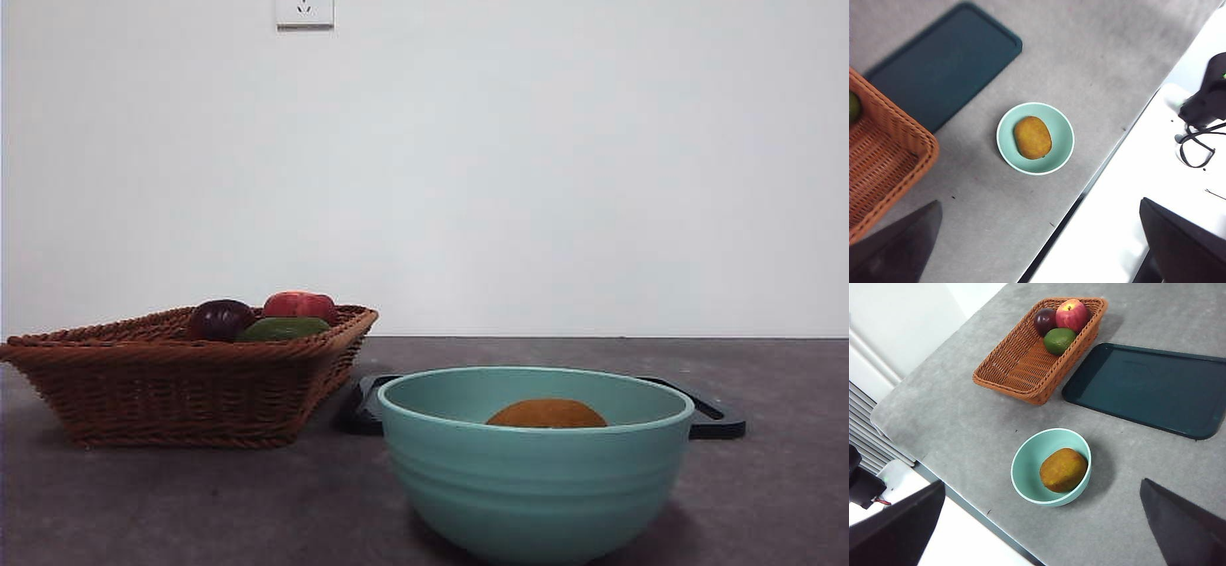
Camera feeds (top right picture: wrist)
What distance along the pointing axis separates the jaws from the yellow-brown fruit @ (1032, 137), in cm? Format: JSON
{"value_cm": 30}
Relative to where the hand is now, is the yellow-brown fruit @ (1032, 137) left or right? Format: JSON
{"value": "left"}
